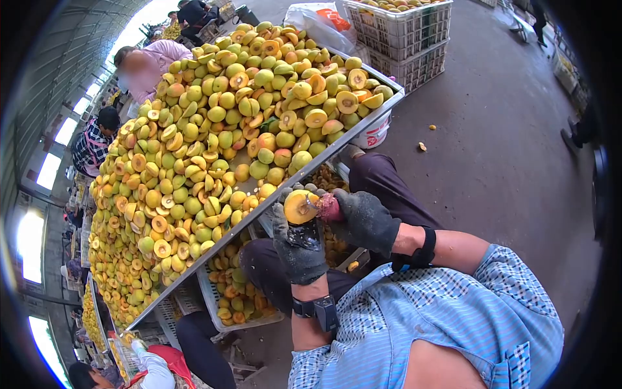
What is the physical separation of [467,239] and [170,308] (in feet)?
4.905

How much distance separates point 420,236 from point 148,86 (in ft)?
5.142

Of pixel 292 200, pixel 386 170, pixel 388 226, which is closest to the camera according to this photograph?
pixel 388 226

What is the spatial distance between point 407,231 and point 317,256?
0.490 ft

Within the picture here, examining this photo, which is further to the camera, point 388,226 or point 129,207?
point 129,207

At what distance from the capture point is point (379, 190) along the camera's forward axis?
0.442 metres

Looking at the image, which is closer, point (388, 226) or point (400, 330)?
point (400, 330)

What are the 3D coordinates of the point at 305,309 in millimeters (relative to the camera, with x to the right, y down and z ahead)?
(-8, 196, 301)

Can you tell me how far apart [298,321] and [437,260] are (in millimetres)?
263

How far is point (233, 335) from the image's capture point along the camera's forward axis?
0.806 metres

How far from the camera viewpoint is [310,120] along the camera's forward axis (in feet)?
1.680

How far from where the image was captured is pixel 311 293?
311 mm

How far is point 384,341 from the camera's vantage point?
7.21 inches

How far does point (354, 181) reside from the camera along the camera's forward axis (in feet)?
1.575

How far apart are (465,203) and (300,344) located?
2.867 feet

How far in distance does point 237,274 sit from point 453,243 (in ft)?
2.250

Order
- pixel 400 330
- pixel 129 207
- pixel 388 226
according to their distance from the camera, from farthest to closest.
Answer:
1. pixel 129 207
2. pixel 388 226
3. pixel 400 330

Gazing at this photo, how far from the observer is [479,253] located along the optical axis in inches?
8.96

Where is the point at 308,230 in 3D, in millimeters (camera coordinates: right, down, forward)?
(-5, 63, 349)

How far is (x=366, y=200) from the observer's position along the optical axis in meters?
0.299

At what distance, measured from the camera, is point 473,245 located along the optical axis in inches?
9.39

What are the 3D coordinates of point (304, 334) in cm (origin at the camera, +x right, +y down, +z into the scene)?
(-0.9, 26.1, 30.7)

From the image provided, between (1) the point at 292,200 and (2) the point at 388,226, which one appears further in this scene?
(1) the point at 292,200
